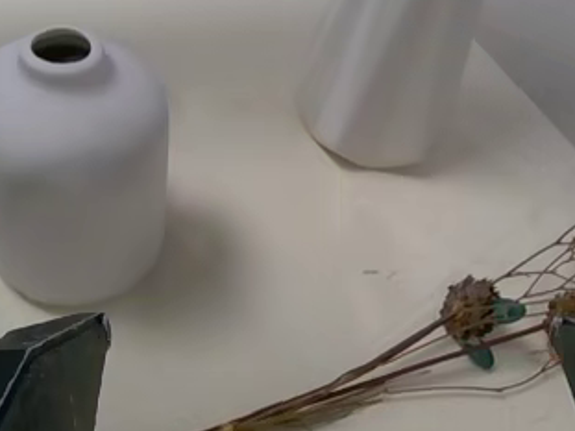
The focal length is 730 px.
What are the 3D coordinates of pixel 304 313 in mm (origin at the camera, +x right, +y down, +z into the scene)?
(7, 40, 298)

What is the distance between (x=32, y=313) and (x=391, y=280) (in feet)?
0.490

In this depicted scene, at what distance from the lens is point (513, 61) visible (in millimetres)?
449

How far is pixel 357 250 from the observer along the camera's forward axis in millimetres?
328

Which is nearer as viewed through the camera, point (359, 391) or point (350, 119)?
point (359, 391)

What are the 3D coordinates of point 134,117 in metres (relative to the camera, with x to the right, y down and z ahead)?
(-0.049, -0.031, 0.234)

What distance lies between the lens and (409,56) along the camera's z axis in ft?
1.053

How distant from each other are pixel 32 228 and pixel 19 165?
0.026 metres

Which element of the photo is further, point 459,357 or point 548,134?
point 548,134

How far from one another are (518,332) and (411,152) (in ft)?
0.339

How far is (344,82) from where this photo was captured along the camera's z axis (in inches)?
13.18

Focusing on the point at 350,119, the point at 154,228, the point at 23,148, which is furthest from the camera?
the point at 350,119

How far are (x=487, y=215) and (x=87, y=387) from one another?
0.293 metres

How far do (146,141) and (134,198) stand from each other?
2.1cm

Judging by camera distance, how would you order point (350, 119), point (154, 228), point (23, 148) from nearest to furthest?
1. point (23, 148)
2. point (154, 228)
3. point (350, 119)

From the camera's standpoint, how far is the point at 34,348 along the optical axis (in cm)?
7.7

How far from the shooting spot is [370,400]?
27.7cm

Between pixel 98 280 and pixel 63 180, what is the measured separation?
0.051 metres

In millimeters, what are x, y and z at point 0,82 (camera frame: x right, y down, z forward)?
(-89, -41, 228)

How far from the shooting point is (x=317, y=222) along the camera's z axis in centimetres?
33.5

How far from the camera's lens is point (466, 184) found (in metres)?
0.372

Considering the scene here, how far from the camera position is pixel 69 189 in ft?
0.761
